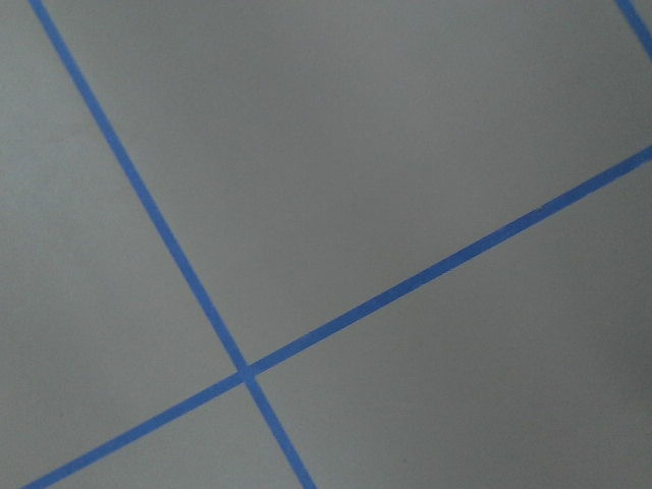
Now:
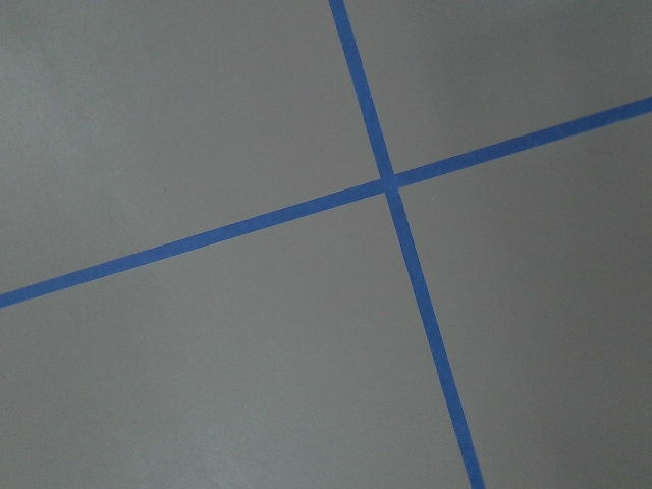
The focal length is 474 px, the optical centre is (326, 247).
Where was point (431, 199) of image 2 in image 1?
[287, 379]
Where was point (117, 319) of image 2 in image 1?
out of view
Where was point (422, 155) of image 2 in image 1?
[271, 343]
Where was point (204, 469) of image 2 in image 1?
out of view
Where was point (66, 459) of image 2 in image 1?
out of view
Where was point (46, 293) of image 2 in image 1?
out of view
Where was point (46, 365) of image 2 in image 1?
out of view
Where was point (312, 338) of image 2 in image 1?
out of view
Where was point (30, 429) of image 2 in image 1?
out of view
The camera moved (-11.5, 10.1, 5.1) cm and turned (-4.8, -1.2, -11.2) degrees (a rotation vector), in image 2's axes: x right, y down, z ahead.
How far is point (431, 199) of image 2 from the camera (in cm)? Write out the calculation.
Same point in image 1: (287, 379)
Lens distortion: small
Without the rotation = (287, 379) rotated by (4.8, 1.2, 11.2) degrees = (277, 328)
Parallax in x = 277 - 431 = -154 px
Pixels from centre = 277 - 326 = -49 px
Depth = (focal length * move right - pixels from centre * move ahead) / parallax = (474 * (-11.5) - (-49) * 5.1) / (-154) = (-5451 - (-249.9)) / (-154) = -5201.1 / (-154) = 33.8 cm
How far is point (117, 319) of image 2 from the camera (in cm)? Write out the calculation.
Same point in image 1: out of view, so can't triangulate
Depth by eye ≈ 35.7 cm
